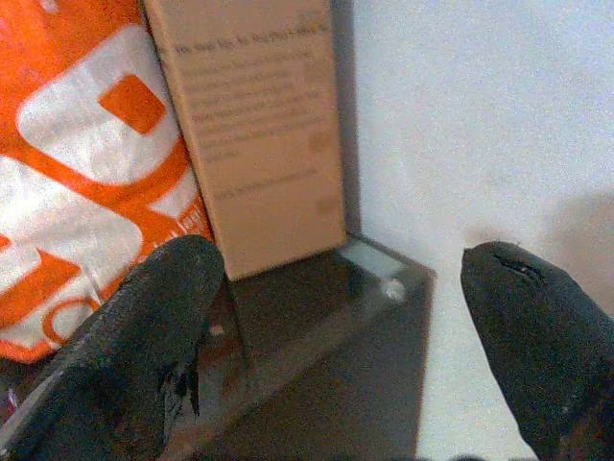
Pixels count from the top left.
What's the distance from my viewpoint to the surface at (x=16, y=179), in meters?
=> ~0.353 m.
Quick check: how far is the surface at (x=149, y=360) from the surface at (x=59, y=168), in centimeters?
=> ~37.7 cm.
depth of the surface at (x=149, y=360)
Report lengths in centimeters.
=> ~6.6 cm.
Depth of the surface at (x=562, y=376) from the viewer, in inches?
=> ~2.6 in.
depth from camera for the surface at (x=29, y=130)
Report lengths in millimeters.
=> ~345 mm.
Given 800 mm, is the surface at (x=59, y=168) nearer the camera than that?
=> Yes.
